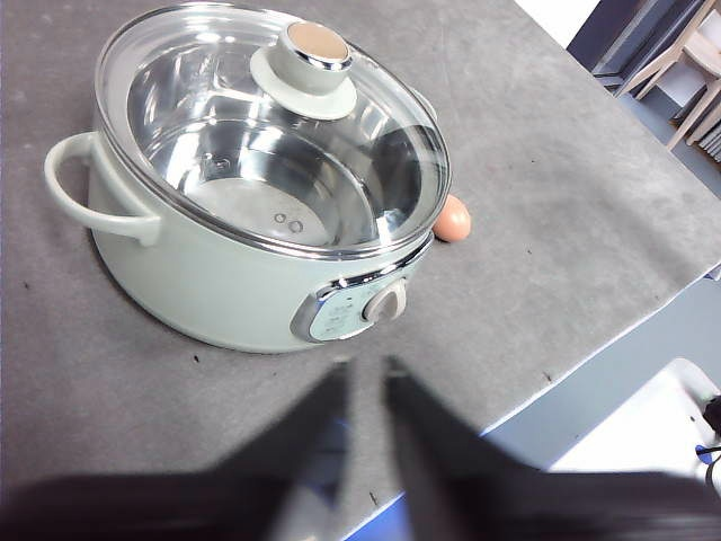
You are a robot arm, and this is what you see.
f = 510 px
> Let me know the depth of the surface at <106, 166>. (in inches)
11.3in
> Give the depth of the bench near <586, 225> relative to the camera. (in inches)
26.5in
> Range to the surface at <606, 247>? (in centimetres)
66.2cm
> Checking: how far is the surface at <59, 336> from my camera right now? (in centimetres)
34.0cm
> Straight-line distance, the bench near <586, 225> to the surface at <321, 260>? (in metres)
0.500m
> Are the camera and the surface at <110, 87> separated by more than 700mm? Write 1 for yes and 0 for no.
0
